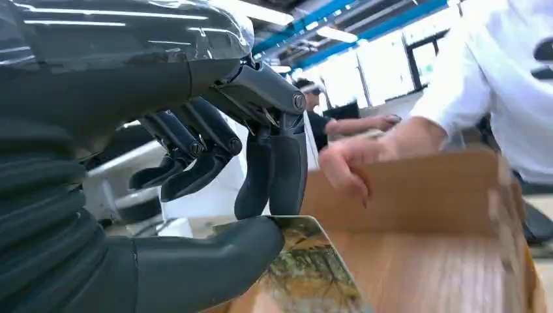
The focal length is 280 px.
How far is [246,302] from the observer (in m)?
0.236

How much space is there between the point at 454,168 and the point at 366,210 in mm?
77

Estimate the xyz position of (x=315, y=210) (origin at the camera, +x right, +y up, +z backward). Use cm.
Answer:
(3.3, -5.2, -27.4)

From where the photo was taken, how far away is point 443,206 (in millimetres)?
199

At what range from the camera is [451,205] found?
196 millimetres

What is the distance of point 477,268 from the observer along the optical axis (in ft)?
0.557

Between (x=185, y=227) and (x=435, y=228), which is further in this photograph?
(x=185, y=227)

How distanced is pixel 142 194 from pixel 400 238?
52.8 centimetres

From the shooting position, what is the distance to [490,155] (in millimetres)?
177

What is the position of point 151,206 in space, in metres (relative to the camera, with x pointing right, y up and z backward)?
(-0.270, -0.101, -0.579)

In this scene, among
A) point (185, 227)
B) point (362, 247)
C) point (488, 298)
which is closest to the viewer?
point (488, 298)

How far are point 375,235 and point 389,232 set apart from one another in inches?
0.47

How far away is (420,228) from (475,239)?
1.41 inches

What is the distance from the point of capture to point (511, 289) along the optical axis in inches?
4.18

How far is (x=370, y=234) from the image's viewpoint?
0.239 m

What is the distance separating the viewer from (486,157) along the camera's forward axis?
0.584 feet

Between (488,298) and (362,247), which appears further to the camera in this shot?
(362,247)
